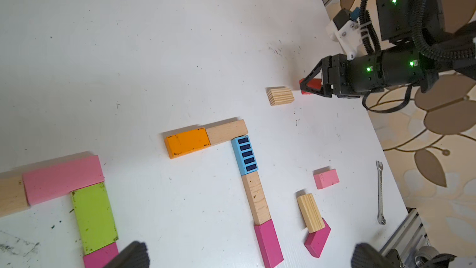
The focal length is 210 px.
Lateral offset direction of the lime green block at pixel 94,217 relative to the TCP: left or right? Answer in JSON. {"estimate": "left"}
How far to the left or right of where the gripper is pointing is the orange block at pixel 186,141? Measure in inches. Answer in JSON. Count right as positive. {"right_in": -3.6}
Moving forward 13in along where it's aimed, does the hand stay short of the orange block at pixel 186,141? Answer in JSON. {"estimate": false}
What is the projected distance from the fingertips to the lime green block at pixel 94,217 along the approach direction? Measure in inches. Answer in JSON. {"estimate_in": 3.8}
